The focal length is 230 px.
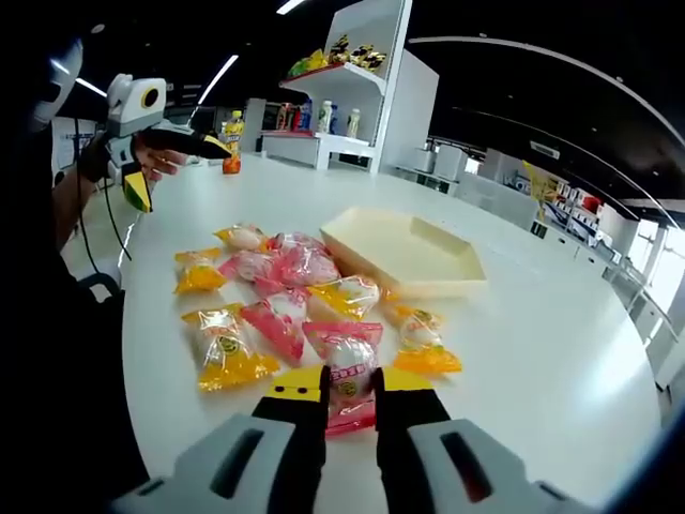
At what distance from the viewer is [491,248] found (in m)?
0.424

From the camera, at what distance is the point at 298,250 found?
20.8 centimetres

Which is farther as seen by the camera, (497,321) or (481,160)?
(481,160)

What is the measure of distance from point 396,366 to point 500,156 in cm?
654.2

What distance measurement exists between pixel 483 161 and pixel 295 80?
18.917 ft

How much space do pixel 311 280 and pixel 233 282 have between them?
0.248 feet

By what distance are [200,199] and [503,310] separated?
548mm

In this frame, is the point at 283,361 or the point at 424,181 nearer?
the point at 283,361

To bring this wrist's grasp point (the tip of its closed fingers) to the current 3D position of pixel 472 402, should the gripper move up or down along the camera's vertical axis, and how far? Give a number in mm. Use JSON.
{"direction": "down", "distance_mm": 46}

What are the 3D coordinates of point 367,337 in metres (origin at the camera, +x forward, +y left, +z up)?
(0.124, -0.009, -0.046)

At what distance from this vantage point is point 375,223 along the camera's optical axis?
35.3 cm

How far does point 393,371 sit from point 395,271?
0.523 feet

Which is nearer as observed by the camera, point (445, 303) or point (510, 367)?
point (510, 367)

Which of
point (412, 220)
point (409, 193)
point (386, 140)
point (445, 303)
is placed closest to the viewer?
point (445, 303)

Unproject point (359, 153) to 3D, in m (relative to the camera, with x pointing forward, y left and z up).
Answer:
(1.040, -0.032, 0.516)

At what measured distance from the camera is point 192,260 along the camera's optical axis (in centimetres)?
16.2

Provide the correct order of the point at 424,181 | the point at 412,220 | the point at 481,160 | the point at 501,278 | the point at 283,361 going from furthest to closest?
the point at 481,160, the point at 424,181, the point at 412,220, the point at 501,278, the point at 283,361

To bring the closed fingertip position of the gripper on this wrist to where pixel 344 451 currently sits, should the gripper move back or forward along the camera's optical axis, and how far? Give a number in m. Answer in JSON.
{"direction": "back", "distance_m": 0.043}

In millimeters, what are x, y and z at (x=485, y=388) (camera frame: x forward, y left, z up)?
(128, -100, -99)

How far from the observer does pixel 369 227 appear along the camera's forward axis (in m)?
0.345

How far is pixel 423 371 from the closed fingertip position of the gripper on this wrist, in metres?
0.046

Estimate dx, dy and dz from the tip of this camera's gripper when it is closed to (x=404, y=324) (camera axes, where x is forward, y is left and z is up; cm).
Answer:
(3.9, -2.8, 0.3)

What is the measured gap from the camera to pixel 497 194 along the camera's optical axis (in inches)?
36.48

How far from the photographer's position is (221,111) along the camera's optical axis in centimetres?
442.5

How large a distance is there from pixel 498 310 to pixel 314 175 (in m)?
0.733

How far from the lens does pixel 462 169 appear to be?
229.5 centimetres

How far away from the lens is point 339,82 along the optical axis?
0.949m
